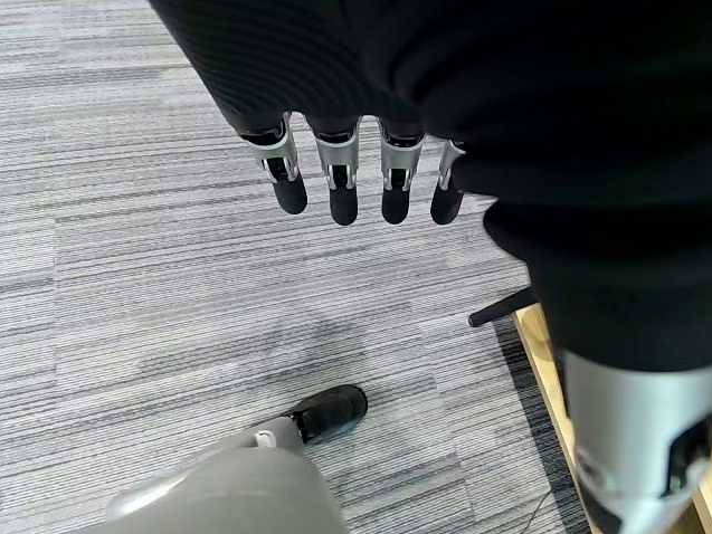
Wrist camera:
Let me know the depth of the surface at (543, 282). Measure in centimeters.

6.0 cm

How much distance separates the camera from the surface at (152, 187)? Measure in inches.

23.6 in

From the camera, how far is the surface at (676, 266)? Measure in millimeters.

46 mm

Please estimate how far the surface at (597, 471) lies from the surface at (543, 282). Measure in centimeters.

4.2 cm

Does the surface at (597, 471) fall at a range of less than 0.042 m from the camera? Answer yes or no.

No

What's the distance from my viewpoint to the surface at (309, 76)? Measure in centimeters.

7.6 cm

